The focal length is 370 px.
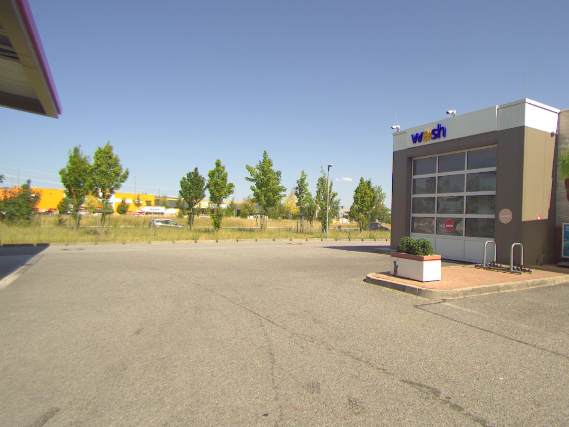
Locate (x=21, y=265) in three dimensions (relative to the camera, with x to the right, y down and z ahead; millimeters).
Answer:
(-6761, 1286, 10161)

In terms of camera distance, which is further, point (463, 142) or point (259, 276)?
point (463, 142)

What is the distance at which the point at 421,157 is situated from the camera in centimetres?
1475

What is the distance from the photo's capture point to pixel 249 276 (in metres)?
8.36

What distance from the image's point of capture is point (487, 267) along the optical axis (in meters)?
8.46

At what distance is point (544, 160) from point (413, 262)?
20.3ft

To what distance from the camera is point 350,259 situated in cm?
1113

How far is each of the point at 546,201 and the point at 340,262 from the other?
627cm

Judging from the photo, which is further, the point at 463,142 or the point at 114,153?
the point at 114,153

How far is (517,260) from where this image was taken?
8.41 m

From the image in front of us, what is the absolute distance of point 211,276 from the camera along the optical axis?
8.34m

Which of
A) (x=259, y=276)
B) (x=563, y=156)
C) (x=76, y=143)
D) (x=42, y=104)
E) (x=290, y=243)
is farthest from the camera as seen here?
(x=76, y=143)

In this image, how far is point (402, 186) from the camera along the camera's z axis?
13.5m

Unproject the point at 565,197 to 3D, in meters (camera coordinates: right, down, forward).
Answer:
(8.07, -0.44, 9.94)

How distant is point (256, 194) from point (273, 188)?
189cm

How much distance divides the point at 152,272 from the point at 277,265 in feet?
10.2

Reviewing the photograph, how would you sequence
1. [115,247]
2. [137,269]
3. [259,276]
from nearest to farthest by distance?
[259,276]
[137,269]
[115,247]

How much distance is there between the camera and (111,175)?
22.2 meters

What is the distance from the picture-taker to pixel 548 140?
10.2 meters

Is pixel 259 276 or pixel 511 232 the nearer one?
pixel 259 276

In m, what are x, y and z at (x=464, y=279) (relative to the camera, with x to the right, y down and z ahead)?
(3.53, 1.24, 6.95)

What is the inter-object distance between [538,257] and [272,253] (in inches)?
320

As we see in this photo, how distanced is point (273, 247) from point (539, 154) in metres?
9.75
